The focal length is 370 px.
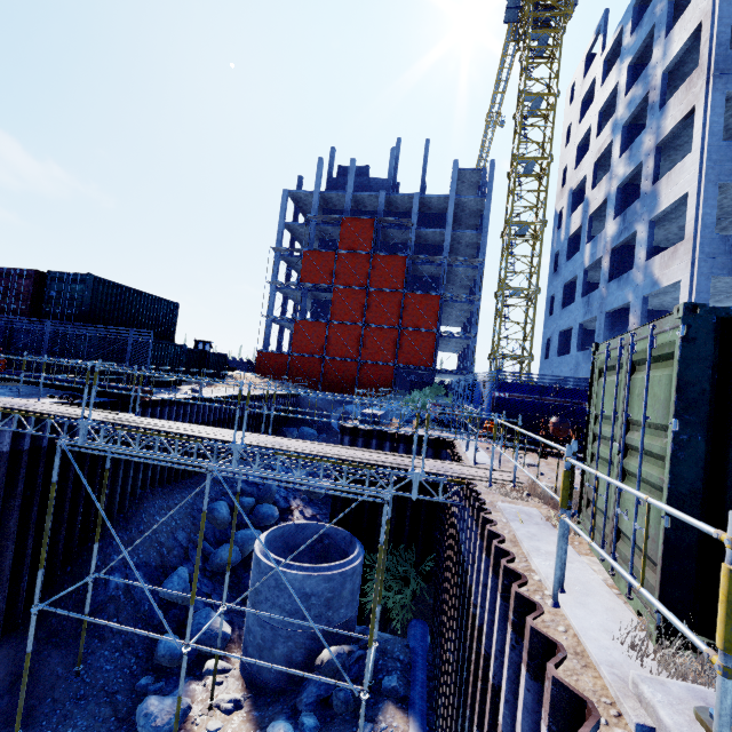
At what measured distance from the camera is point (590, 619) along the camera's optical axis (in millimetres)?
2992

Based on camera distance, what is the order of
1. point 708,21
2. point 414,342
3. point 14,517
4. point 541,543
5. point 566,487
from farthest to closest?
1. point 414,342
2. point 708,21
3. point 14,517
4. point 541,543
5. point 566,487

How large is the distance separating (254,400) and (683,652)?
2336 centimetres

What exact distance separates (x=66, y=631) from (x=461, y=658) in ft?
40.1

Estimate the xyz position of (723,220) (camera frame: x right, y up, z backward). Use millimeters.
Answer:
(18677, 7620, -19125)

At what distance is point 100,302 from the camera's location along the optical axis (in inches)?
701

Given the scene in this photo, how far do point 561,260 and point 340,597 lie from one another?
32.4m

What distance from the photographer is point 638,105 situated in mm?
21656

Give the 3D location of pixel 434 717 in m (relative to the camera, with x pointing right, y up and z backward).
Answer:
(1.55, -8.03, -8.35)

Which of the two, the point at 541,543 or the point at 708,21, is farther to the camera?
the point at 708,21

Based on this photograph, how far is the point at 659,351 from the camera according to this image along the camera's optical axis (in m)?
3.28

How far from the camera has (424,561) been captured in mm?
12883

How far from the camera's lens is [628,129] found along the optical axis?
2364 cm

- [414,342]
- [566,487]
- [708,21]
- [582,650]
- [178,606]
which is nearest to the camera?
[582,650]

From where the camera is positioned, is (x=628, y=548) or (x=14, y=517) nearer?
(x=628, y=548)

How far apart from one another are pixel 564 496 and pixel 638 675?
4.02ft

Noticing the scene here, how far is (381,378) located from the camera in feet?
129

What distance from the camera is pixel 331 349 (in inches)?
1593

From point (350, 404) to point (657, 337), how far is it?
33089mm

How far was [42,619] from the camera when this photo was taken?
11.0m

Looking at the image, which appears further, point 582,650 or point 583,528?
point 583,528

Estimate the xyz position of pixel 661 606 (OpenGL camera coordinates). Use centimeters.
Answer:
(151, -123, -188)

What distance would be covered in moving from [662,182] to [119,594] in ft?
95.2
